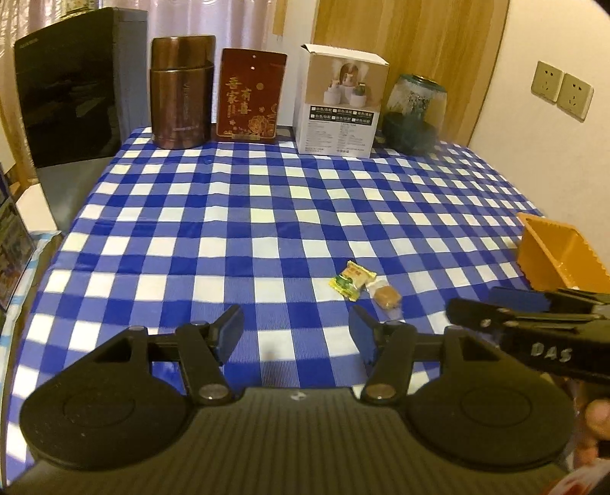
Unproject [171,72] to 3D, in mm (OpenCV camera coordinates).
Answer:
(-192, -259, 354)

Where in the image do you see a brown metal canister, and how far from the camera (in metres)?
(182, 91), 0.381 metres

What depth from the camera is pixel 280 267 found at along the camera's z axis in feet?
0.911

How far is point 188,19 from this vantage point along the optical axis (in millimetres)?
938

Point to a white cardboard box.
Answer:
[341,103]

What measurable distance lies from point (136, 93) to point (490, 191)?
893 mm

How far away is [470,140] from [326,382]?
31.27 inches

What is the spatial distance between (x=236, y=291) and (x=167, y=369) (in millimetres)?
94

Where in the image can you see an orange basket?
[553, 259]

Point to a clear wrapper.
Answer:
(386, 296)

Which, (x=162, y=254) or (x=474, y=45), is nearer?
(x=162, y=254)

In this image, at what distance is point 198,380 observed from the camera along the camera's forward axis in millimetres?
64

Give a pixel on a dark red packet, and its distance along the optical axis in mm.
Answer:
(250, 95), 424 mm

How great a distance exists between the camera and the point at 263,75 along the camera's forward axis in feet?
1.324

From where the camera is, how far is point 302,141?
18.37 inches

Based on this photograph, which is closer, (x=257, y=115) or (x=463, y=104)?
(x=257, y=115)

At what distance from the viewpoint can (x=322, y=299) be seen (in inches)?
10.11

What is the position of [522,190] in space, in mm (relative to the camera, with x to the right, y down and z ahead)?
(556, -123, 526)

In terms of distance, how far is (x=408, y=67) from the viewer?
20.34 inches

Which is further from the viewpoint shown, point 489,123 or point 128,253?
point 489,123

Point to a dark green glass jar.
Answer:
(414,114)

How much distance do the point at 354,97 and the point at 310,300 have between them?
34.2 cm

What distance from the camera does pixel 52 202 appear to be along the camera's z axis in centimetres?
60.3
